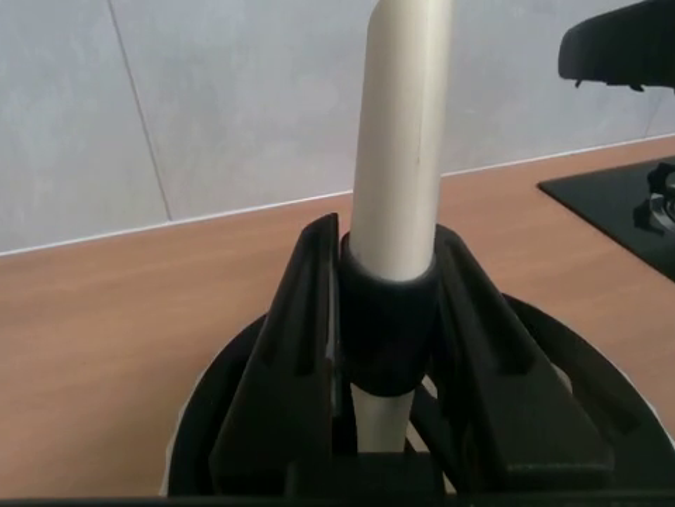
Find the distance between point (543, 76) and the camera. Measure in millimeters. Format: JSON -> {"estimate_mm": 689}
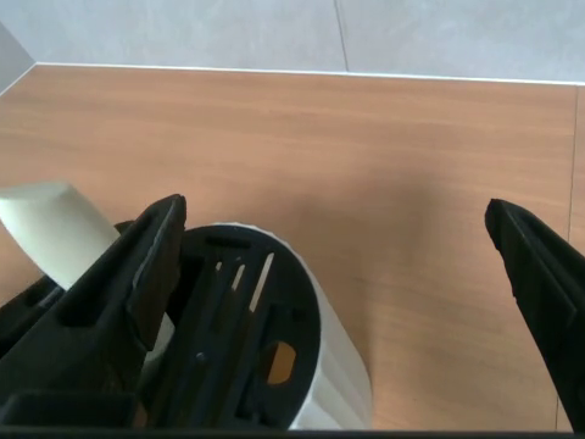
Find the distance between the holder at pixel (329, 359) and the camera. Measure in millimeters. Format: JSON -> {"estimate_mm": 206}
